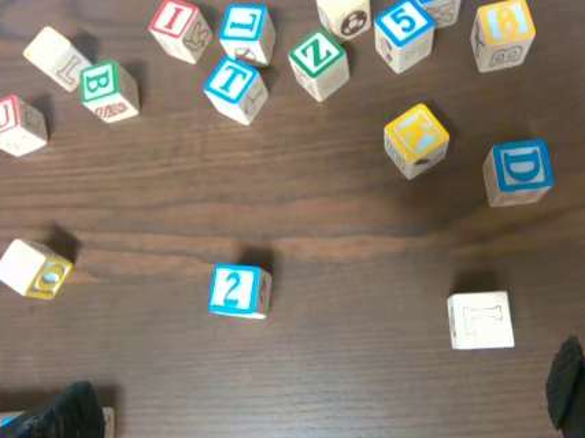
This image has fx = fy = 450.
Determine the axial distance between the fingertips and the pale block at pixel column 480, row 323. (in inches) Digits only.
5.2
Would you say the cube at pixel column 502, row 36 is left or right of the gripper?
right
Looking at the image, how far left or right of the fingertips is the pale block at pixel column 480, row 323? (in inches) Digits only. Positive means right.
3.6
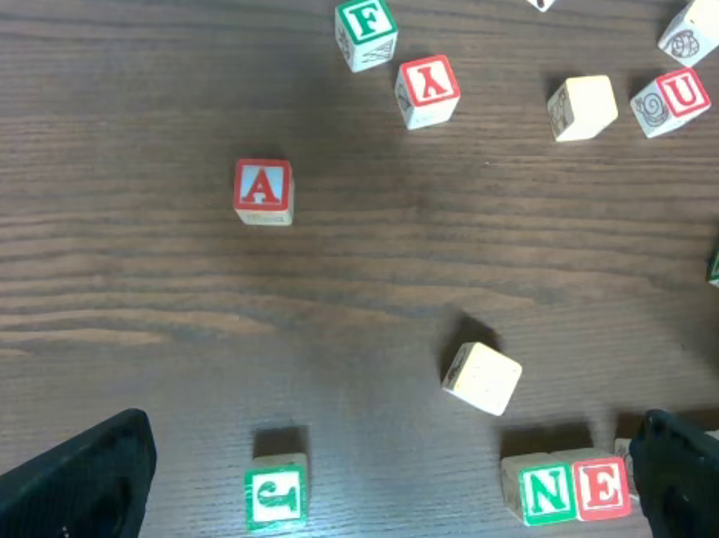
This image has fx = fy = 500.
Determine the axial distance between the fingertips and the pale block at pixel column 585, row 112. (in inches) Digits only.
9.7
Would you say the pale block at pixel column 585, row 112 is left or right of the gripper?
right
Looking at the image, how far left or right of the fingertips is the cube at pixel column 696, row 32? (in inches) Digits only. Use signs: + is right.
8.2
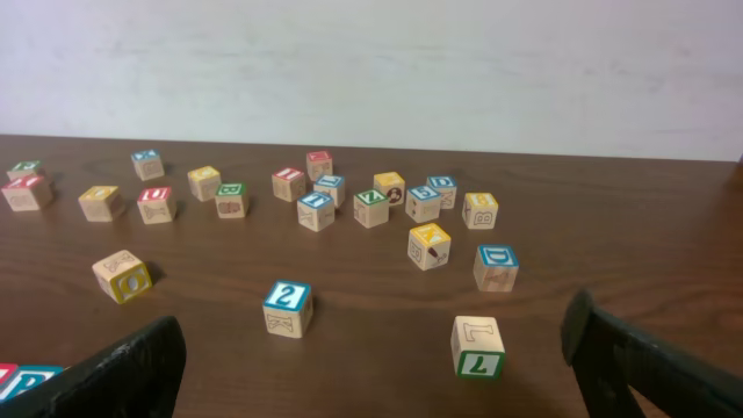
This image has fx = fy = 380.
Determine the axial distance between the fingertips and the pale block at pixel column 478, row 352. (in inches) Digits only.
4.7
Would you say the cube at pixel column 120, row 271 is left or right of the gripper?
left
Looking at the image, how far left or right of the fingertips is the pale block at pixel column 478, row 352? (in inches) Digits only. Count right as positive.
2.9
